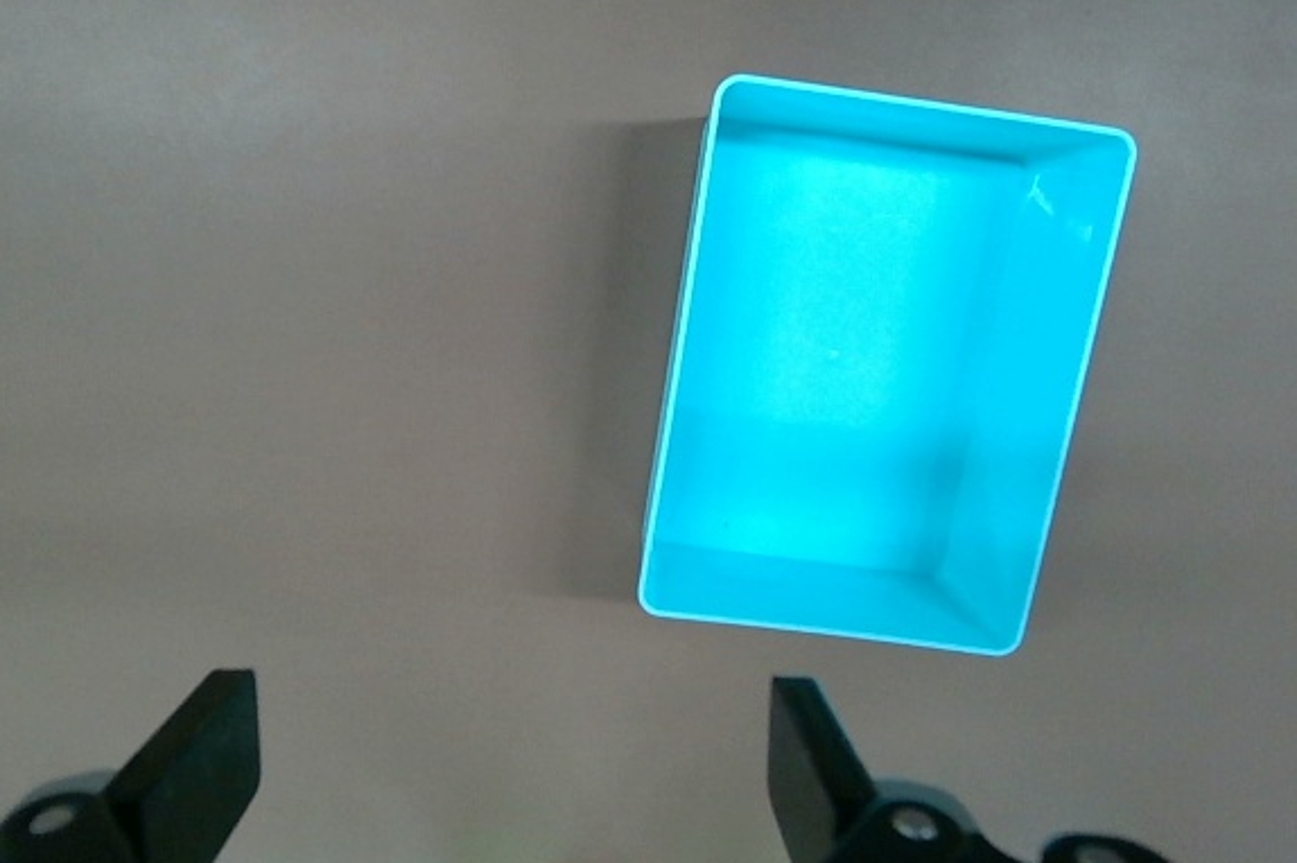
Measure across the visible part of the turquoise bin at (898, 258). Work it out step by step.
True size ≈ 32.8 cm
Edges: (845, 636), (926, 102)
Size in the image = √((926 - 845)² + (636 - 102)²) = 540 px
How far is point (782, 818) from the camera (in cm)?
13.8
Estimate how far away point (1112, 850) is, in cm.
9.6
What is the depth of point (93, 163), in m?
0.588
